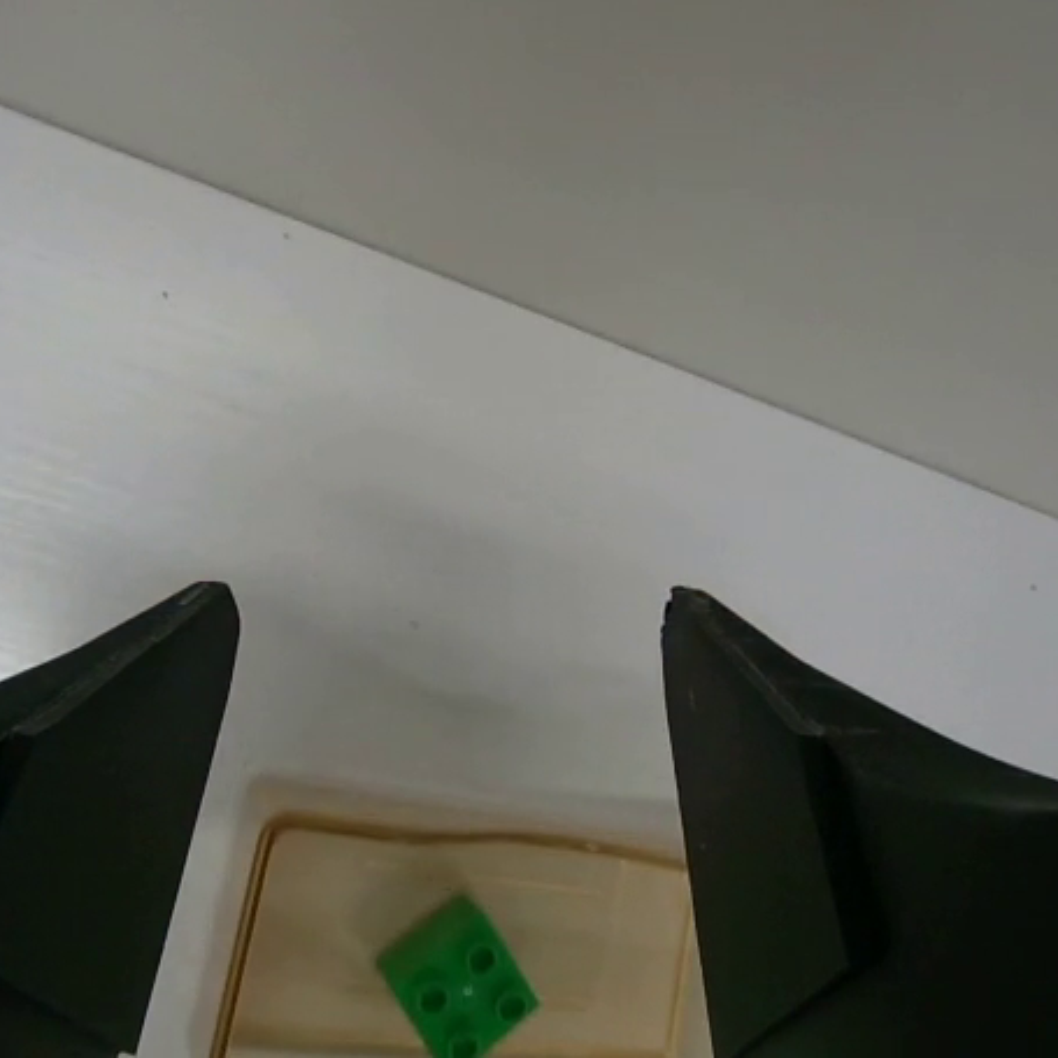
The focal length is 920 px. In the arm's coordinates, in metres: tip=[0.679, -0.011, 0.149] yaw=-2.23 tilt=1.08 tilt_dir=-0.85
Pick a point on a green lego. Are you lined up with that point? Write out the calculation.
Green lego: pixel (452, 975)
Spot straight below the gripper: (305, 628)
Gap right in the picture: about 0.042 m
Gap up in the picture: about -0.093 m
Picture right, in the arm's axes = (cos(yaw), sin(yaw)) = (cos(-2.23), sin(-2.23)) = (-0.612, -0.790)
Picture up, in the arm's axes = (-sin(yaw), cos(yaw)) = (0.790, -0.612)
Move = gap right * picture right + gap up * picture up = 0.042 * (-0.612, -0.790) + (-0.093) * (0.790, -0.612) = (-0.099, 0.024) m
Goal = tip + move = (0.679, -0.011) + (-0.099, 0.024) = (0.580, 0.013) m
Distance to move = sqrt((-0.099)^2 + 0.024^2) = 0.102 m
Lined up (within 0.02 m)? 0.102 >= 0.02, so no
